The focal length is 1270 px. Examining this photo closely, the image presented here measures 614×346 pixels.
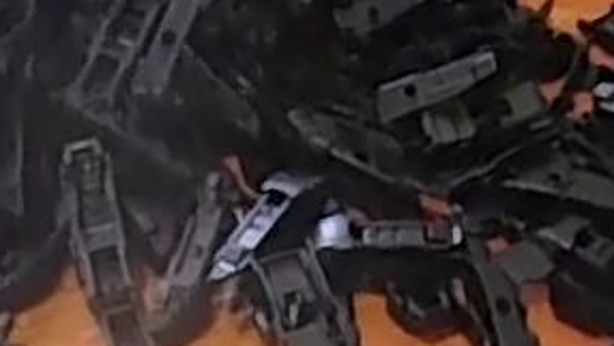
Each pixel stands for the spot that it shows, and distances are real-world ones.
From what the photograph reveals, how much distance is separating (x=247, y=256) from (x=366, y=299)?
0.050 meters

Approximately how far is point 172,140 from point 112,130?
0.038 meters

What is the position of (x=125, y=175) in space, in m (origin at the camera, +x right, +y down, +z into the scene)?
(-0.072, 0.001, 0.509)

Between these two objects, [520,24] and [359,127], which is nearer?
[359,127]

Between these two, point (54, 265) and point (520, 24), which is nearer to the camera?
point (54, 265)

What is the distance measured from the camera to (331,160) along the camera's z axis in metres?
0.513

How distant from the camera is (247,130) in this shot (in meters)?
0.514

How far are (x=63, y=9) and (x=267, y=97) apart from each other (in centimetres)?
10.7

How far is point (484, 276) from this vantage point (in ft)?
1.540

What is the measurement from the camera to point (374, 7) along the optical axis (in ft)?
1.856

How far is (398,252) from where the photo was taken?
489mm

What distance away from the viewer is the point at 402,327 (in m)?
0.484

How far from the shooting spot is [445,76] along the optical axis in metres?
0.523

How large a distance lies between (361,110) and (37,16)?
14.8cm

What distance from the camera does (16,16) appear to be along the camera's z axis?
554mm

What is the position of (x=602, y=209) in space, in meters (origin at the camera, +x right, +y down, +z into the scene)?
(0.117, 0.014, 0.502)

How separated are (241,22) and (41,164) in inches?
4.19

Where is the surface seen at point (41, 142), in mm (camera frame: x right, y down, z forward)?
(-106, -12, 509)

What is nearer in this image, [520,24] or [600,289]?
[600,289]

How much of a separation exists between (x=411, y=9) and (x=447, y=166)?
0.288ft

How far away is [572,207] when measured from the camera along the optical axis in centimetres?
50.6
